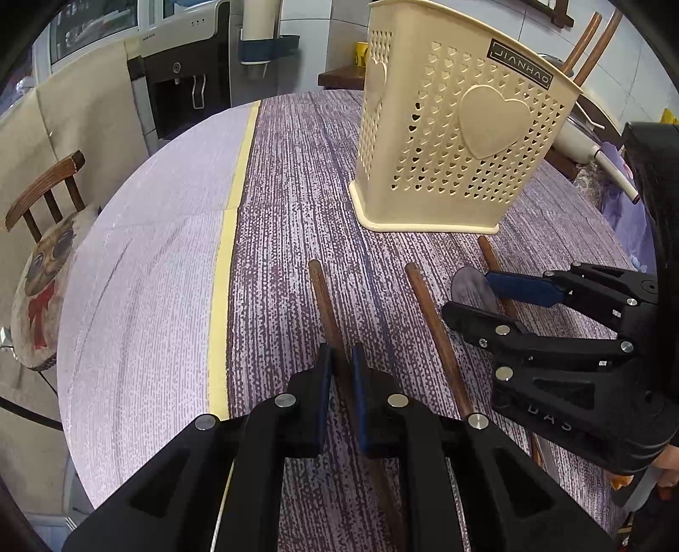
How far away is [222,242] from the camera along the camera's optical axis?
161mm

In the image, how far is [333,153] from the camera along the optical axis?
239 millimetres

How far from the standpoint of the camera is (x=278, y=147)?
241mm

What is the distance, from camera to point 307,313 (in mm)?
140

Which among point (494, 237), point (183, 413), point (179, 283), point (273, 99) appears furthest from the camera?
point (273, 99)

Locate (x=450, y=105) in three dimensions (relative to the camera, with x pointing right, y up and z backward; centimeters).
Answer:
(5.7, 9.3, -10.2)

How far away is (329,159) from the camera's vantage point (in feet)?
0.762

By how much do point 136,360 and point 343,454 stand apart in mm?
123

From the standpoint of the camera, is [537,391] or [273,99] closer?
[537,391]

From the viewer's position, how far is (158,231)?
163 millimetres

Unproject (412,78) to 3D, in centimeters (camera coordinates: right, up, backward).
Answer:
(3.4, 9.7, -9.1)

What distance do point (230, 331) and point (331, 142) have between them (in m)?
0.224

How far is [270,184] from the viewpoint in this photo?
0.202 m

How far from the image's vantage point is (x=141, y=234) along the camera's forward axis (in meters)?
0.159

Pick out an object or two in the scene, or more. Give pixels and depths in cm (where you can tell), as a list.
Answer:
- cream heart-patterned utensil holder (458, 128): 11.5 cm
- wooden chair (47, 191)
- round table (149, 276): 14.0 cm
- brown chopstick (325, 297): 14.6 cm

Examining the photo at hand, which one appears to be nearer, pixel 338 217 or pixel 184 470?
pixel 184 470

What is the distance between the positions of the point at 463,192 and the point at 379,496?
18.9cm

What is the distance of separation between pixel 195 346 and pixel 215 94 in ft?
2.125
